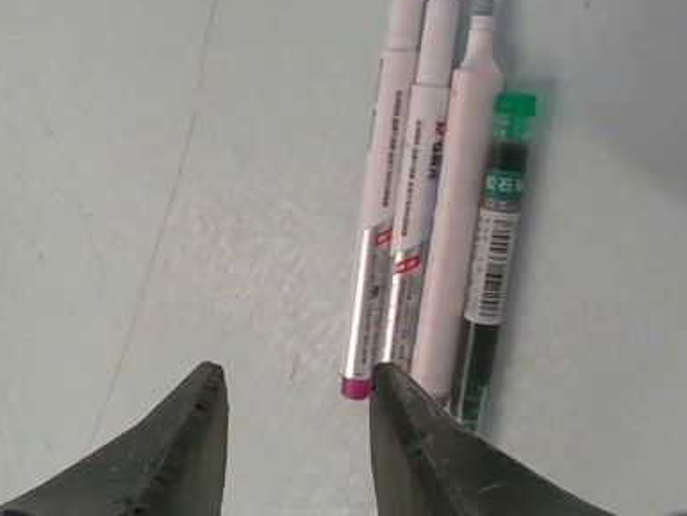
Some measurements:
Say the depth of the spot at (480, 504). 7.9 centimeters
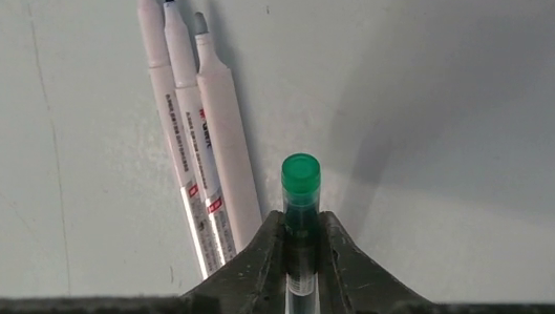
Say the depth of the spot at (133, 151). 20.0 centimeters
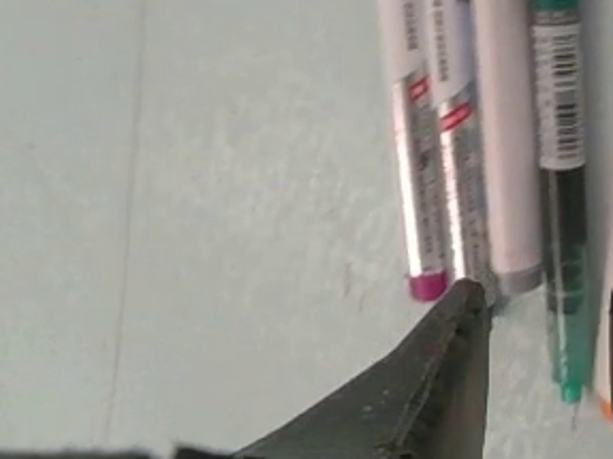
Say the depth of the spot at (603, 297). 19.5 centimeters
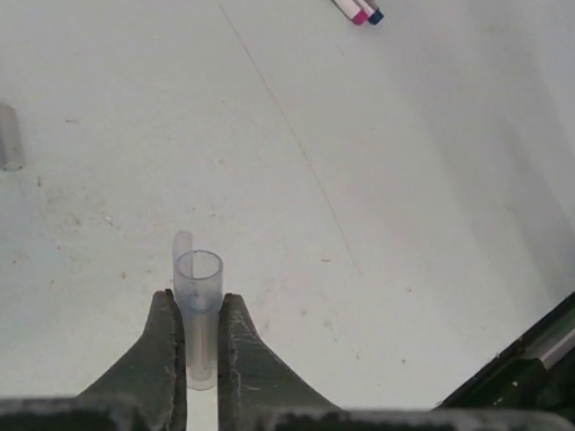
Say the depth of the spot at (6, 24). 26.3 centimeters
